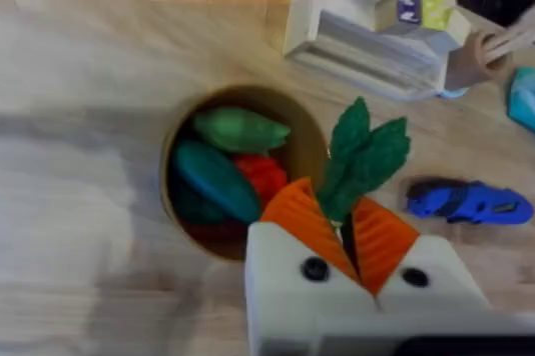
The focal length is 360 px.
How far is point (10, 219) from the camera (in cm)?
29.4
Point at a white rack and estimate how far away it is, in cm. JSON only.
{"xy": [374, 45], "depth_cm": 38.6}
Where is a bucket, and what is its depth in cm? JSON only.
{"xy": [180, 200], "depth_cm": 27.9}
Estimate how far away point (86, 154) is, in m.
0.316
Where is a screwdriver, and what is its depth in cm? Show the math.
Location: (469, 203)
Edges: (468, 222), (472, 181)
Size in the image = sqrt((472 - 468)**2 + (222 - 181)**2) = 41 px
Real size ~ 5.3 cm
Depth = focal length * real size / size in the image = 360 * 5.3 / 41 = 46.5 cm
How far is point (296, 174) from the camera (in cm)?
33.0
